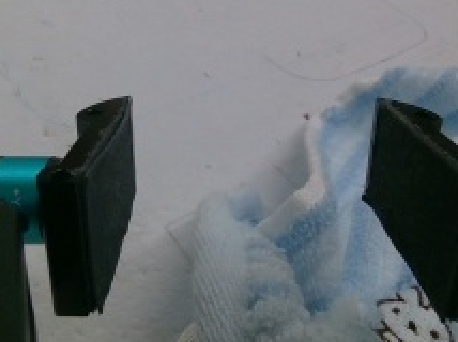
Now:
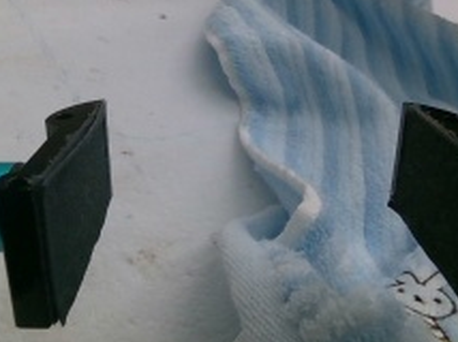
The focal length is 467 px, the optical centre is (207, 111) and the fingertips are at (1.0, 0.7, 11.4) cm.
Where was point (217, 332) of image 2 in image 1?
[173, 332]
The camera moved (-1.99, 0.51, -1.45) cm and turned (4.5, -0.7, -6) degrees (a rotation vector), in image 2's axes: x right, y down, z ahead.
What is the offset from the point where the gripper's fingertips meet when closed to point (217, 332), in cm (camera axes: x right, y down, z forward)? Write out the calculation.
Match in image 1: (173, 332)
Lens distortion: small
Corrected for the turn = (173, 332) rotated by (-4.5, 0.7, 6) degrees = (152, 374)
Parallax in x = 152 - 217 = -65 px
Pixels from centre = 152 - 207 = -55 px
Depth = (focal length * move right - pixels from centre * move ahead) / parallax = (467 * (-1.99) - (-55) * (-1.45)) / (-65) = (-929.33 - 79.75) / (-65) = -1009.08 / (-65) = 15.5 cm
Right of the camera = (x - centre x) * depth / focal length = (217 - 207) * 15.5 / 467 = 0.3 cm
Down from the camera = (y - centre y) * depth / focal length = (332 - 111) * 15.5 / 467 = 7.3 cm
From the fingertips = (right, down, depth) - fingertips = (0.3, 7.3, 15.5) - (1.0, 0.7, 11.4) = (-0.7, 6.6, 4.1) cm
Between the fingers? no
